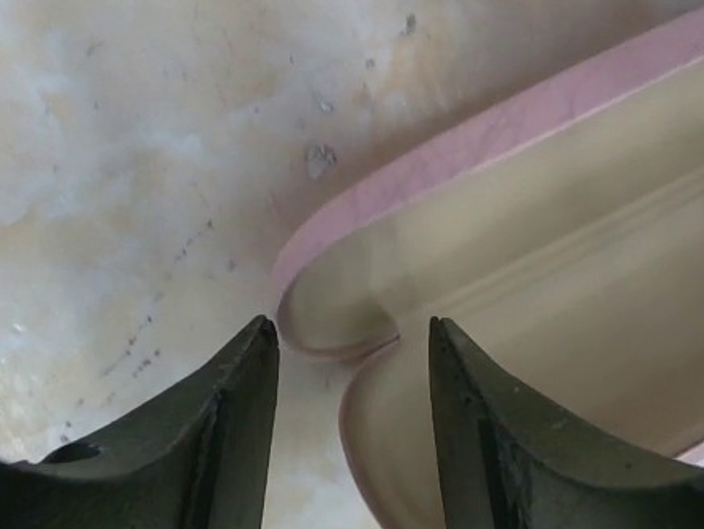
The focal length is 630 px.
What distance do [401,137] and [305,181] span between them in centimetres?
2.9

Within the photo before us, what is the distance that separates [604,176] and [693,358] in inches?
1.98

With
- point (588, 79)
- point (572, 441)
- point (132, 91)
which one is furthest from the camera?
point (132, 91)

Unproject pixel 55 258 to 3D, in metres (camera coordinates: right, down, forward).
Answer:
(-0.074, -0.001, 0.156)

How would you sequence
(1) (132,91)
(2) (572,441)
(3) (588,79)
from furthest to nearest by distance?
(1) (132,91)
(3) (588,79)
(2) (572,441)

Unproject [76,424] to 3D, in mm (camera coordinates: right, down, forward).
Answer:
(-71, 41, 162)

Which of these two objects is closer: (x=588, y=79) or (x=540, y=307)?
(x=588, y=79)

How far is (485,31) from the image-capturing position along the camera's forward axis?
0.559ft

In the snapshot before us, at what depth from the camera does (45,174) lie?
6.03 inches

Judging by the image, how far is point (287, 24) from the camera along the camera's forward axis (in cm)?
16.0

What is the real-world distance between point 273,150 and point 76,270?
5.8 cm

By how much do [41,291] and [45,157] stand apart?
0.109 feet

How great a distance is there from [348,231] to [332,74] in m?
0.06

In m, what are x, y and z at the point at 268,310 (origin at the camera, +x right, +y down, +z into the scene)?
(-0.022, 0.012, 0.168)

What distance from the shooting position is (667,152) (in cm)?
16.8

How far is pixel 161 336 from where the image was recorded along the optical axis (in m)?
0.16

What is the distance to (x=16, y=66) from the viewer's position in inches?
5.86

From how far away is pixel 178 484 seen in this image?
6.9 centimetres

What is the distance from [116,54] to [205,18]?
23 mm

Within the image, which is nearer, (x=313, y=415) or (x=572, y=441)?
(x=572, y=441)

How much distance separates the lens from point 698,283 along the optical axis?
16.3 centimetres

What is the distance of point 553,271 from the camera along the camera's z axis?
0.17 m
